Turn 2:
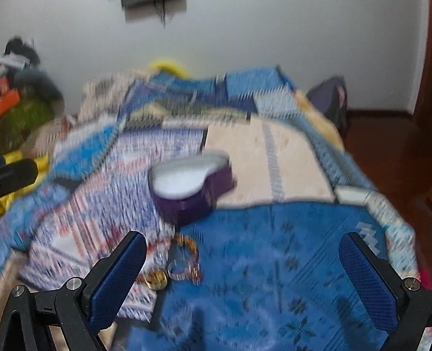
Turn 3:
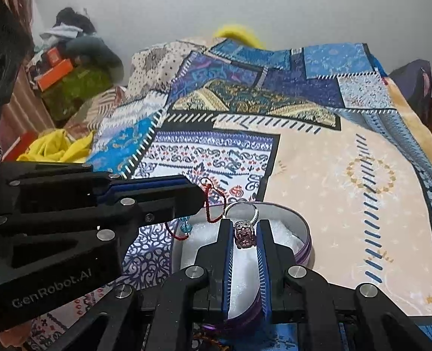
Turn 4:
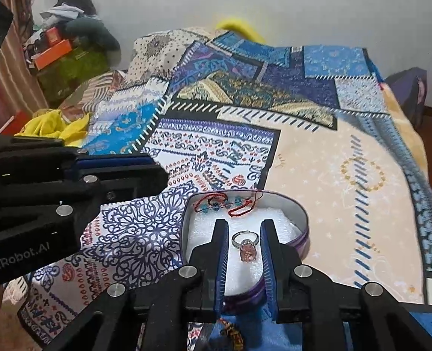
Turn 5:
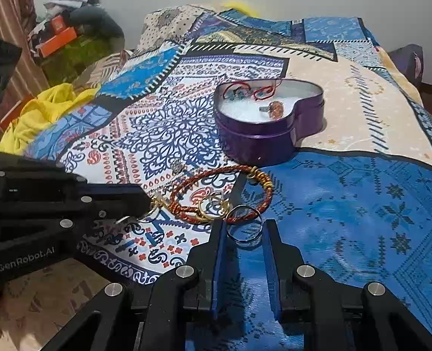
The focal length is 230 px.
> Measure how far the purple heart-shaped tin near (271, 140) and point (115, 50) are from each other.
194.1 cm
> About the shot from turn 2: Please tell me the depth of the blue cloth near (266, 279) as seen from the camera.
16.4 cm
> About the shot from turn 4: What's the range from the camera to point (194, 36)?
60.3 cm
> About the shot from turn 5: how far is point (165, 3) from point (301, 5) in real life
89.4 cm
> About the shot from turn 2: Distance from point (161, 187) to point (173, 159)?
5.1 cm
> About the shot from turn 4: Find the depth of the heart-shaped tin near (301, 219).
16.3 cm
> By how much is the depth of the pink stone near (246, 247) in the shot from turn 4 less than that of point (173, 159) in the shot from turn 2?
13.1 cm
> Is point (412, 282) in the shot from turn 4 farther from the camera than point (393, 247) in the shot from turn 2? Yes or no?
no
